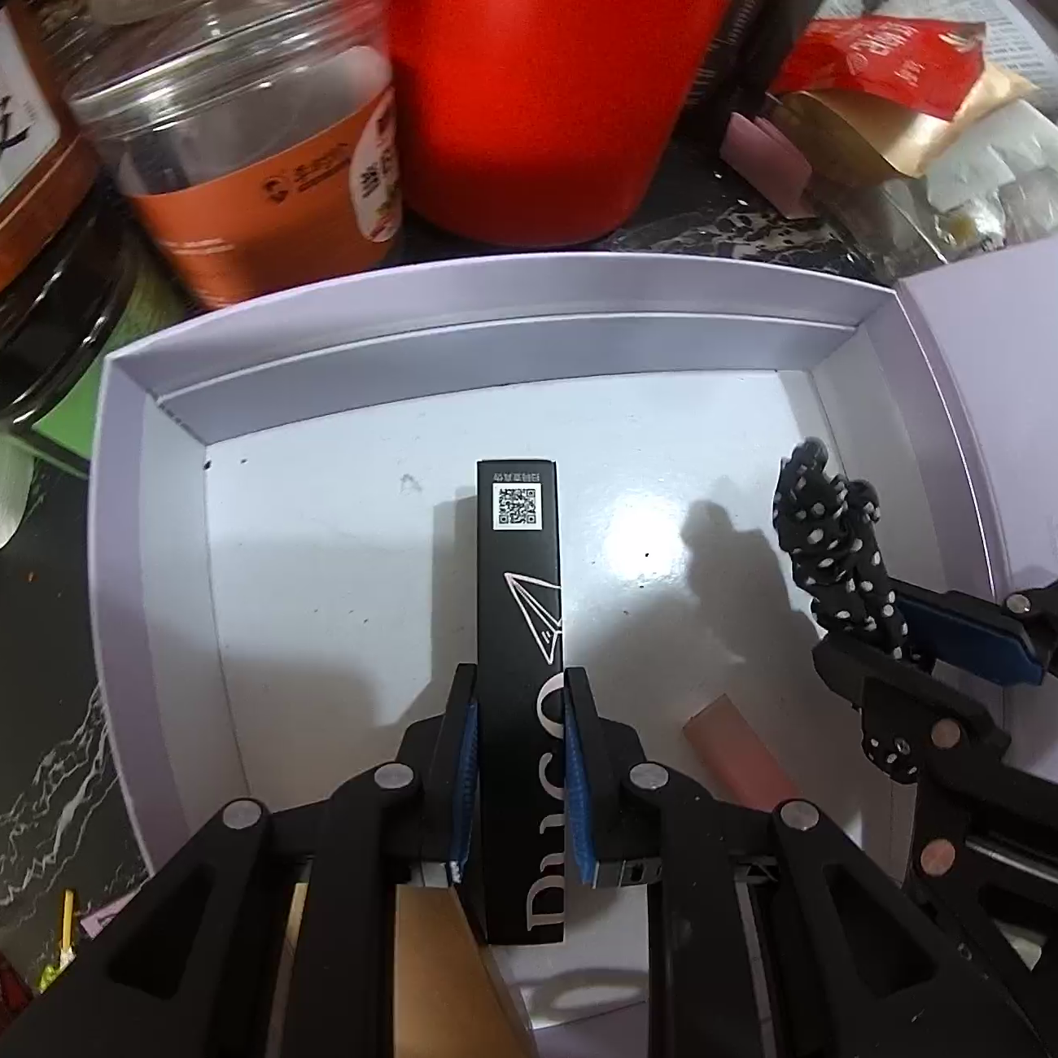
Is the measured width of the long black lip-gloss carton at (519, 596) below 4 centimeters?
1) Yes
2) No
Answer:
1) Yes
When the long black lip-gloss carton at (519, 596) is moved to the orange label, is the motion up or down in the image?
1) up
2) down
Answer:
1) up
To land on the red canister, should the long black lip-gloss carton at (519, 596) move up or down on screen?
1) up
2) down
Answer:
1) up
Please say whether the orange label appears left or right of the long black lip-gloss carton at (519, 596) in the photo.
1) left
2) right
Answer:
1) left
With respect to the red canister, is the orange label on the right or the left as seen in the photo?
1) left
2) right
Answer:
1) left
